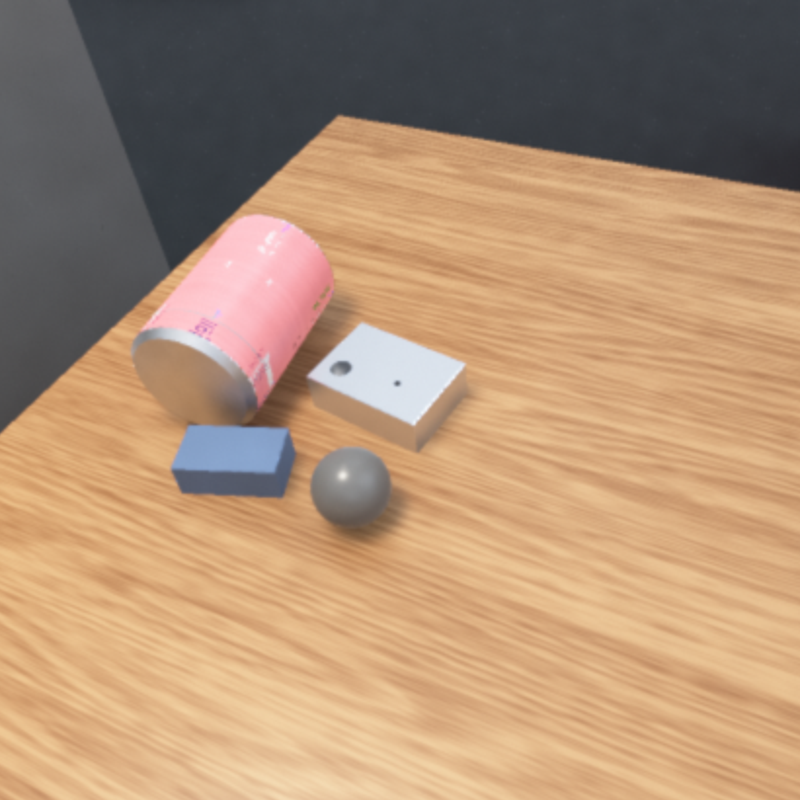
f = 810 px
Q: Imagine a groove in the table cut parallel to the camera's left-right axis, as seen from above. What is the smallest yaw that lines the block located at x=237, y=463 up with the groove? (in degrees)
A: 8°.
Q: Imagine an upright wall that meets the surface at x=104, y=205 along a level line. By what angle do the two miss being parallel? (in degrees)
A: 0°.
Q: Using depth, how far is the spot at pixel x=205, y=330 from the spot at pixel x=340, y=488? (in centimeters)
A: 11 cm.
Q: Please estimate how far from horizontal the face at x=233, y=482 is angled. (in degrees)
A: 90°.
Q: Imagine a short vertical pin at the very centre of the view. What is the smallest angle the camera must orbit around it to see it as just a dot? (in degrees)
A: 44°.
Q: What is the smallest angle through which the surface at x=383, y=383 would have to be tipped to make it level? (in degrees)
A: 1°.
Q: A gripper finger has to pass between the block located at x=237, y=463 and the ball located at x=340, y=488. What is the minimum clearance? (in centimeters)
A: 2 cm.
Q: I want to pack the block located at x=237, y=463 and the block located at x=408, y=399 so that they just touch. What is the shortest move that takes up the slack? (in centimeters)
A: 3 cm.
